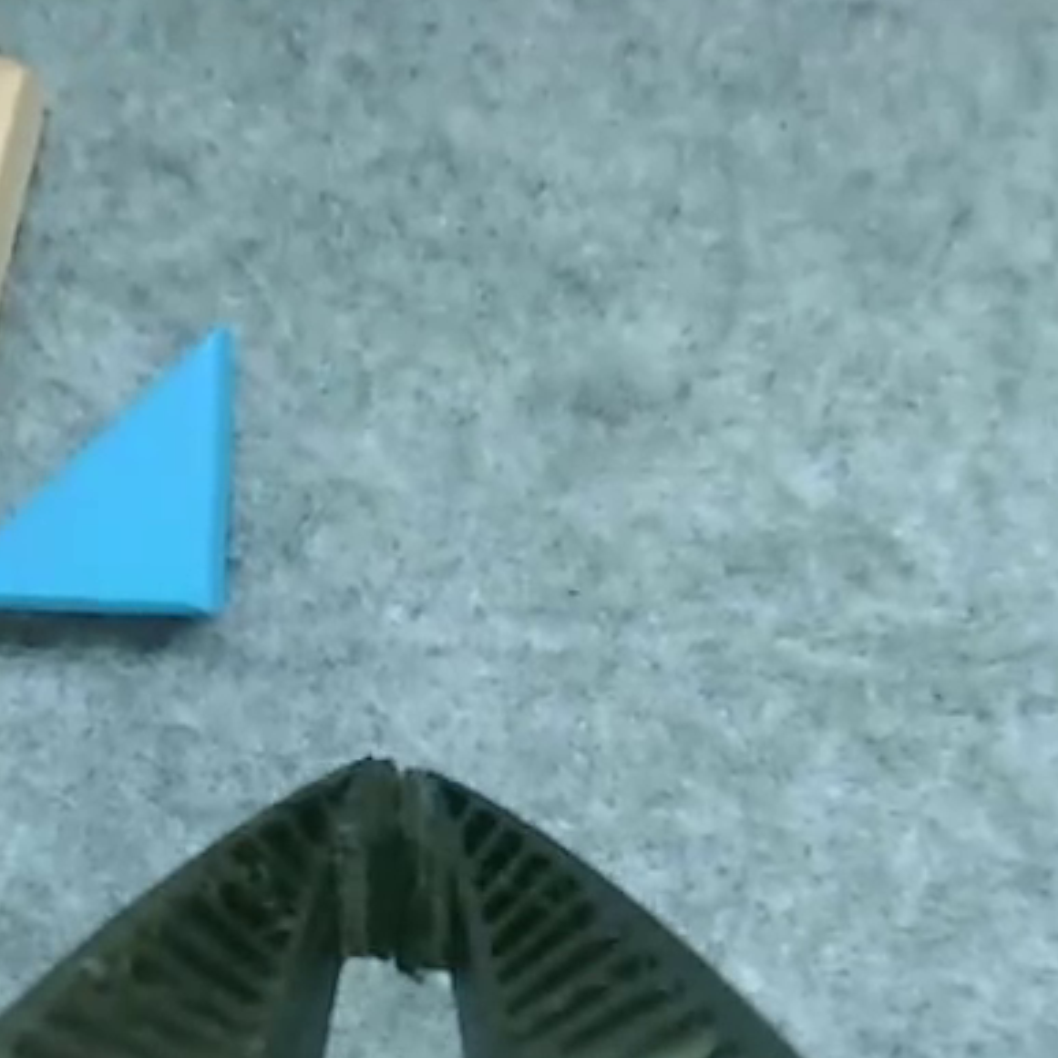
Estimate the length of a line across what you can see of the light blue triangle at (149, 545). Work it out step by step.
Real size ≈ 2.5 cm
Endpoints: (72, 460), (212, 614)
Size in the image = √((212 - 72)² + (614 - 460)²) = 208 px
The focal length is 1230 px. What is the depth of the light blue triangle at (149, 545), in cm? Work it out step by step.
Depth = focal length × real size / size in the image = 1230 × 2.5 / 208 = 14.8 cm
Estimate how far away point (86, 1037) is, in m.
0.087
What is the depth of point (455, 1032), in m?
0.148
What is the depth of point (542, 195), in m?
0.157
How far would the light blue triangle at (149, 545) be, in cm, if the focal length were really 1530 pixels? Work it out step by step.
Depth = focal length × real size / size in the image = 1530 × 2.5 / 208 = 18.4 cm
